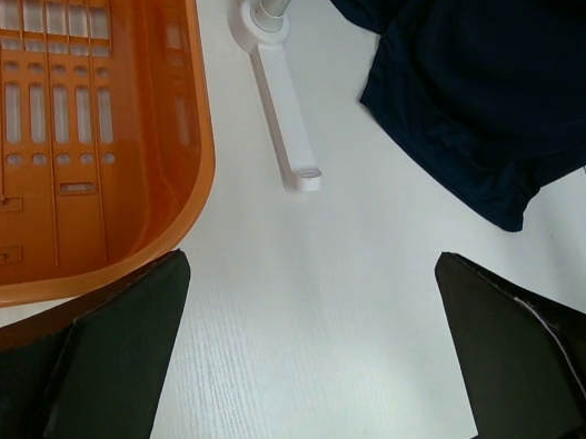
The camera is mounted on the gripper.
[request] I want to know how far the spot at pixel (300, 107) is from the camera.
(A) 46.5 cm
(B) 82.1 cm
[reply] (A)
[request] How far off is the spot at pixel (500, 251) from whoever took this picture?
(A) 108.6 cm
(B) 53.2 cm
[reply] (B)
[request] Compute the norm of the vector from the spot at pixel (346, 36) to the spot at pixel (137, 325).
(A) 86.2 cm
(B) 48.7 cm
[reply] (B)
[request] please estimate depth for the spot at pixel (77, 32)
(A) 81.3 cm
(B) 37.5 cm
(C) 176.1 cm
(D) 17.3 cm
[reply] (B)
[request] Compute the norm of the vector from the spot at pixel (77, 32) to the spot at pixel (46, 141).
(A) 21.9 cm
(B) 10.3 cm
[reply] (B)
[request] So which is further, the spot at pixel (346, 36) or the spot at pixel (51, 357)?
(A) the spot at pixel (51, 357)
(B) the spot at pixel (346, 36)
[reply] (B)
[request] Range to the spot at pixel (137, 325)?
(A) 11.1 cm
(B) 35.8 cm
(C) 16.4 cm
(D) 24.2 cm
[reply] (A)
